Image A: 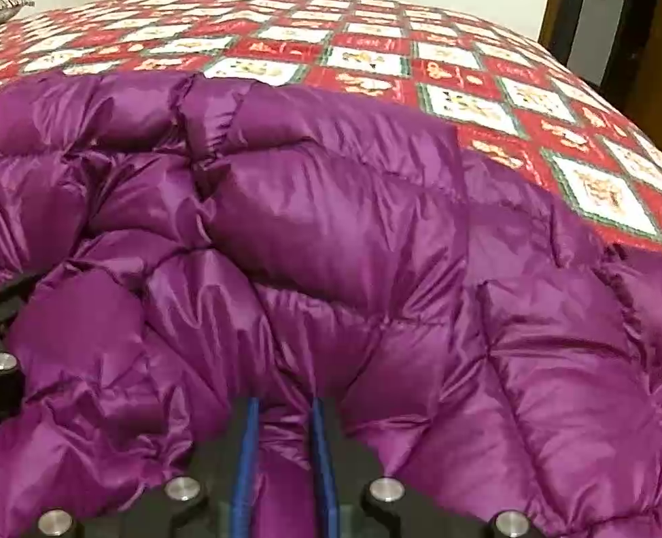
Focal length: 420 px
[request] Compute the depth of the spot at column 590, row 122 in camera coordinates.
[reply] Looks like 38.6 cm.
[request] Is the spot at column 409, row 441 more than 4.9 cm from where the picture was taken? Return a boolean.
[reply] True
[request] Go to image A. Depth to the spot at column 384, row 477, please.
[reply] Close to 7.9 cm.
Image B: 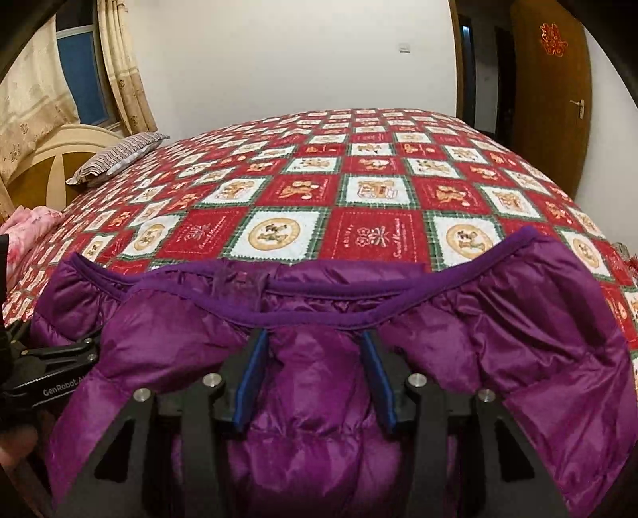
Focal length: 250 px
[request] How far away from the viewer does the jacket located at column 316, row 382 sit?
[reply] Maybe 9.3 cm.
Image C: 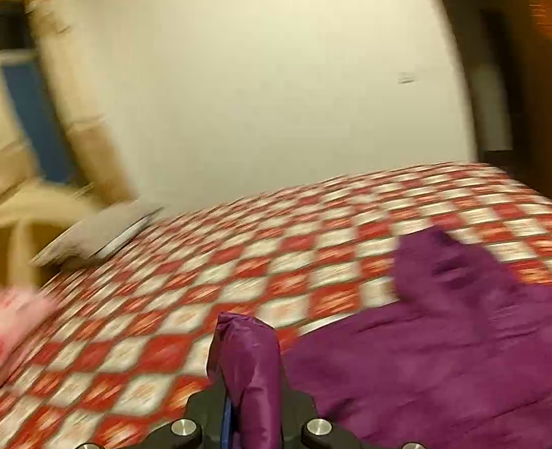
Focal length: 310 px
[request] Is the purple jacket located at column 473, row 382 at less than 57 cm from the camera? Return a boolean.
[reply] True
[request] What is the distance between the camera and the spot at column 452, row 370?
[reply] Approximately 28.9 cm.
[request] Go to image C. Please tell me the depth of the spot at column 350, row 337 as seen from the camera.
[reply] It's roughly 37.2 cm from the lens.
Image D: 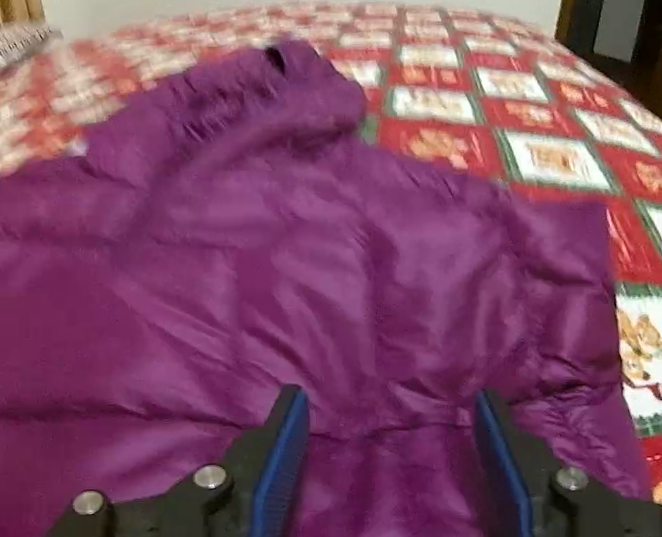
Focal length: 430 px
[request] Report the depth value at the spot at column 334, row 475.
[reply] Approximately 11.2 cm.
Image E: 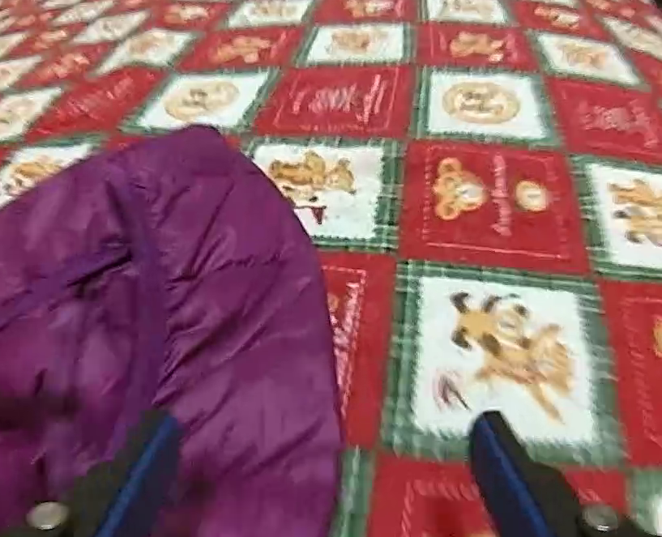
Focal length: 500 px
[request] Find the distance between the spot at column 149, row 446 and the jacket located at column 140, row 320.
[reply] Approximately 8.8 cm.
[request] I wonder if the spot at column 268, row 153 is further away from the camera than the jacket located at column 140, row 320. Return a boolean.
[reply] True
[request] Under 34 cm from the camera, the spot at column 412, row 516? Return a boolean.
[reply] True
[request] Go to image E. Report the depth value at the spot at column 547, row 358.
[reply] That's 19.0 cm.
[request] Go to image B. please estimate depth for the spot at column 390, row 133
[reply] I'd say 49.9 cm.
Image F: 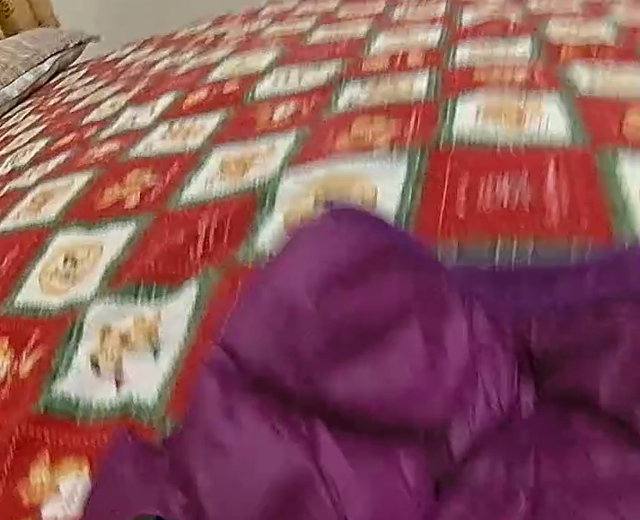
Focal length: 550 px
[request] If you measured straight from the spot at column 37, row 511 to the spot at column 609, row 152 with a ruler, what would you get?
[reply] The distance is about 35.0 cm.
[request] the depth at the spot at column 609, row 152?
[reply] I'd say 29.2 cm.
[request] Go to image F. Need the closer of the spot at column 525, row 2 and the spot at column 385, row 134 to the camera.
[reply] It's the spot at column 385, row 134.
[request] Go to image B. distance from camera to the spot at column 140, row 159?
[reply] About 101.6 cm.
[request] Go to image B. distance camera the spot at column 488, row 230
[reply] 20.6 cm or so.
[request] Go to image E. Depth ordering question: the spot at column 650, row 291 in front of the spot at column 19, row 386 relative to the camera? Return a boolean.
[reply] False
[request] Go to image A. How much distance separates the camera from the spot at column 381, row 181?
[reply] Around 14.3 cm.
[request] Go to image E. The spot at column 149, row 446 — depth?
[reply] Roughly 9.4 cm.
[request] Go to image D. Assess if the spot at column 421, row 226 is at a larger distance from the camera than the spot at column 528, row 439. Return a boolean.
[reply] True
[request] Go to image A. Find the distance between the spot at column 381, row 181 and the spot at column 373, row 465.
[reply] It comes to 9.5 cm.
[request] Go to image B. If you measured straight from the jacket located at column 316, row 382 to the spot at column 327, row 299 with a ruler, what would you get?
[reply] It's about 5.0 cm.
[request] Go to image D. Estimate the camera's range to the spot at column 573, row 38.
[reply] I'd say 284.5 cm.
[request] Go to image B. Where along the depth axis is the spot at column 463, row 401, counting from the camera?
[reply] Roughly 6.0 cm from the viewpoint.
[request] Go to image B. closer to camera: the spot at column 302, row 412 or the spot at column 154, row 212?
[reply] The spot at column 302, row 412 is nearer.
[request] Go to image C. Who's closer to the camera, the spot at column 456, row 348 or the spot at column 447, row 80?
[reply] The spot at column 456, row 348, by the look of it.
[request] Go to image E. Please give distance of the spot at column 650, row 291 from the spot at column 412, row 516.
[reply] Roughly 15.8 cm in a straight line.
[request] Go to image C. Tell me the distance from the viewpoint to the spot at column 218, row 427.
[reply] Looks like 7.2 cm.
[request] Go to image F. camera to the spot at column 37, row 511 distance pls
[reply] 19.5 cm, roughly.
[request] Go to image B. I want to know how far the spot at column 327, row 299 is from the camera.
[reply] Estimated at 13.2 cm.
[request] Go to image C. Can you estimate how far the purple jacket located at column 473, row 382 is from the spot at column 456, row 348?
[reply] Looks like 5.4 cm.
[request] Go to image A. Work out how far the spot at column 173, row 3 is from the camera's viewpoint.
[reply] Estimated at 70.7 cm.
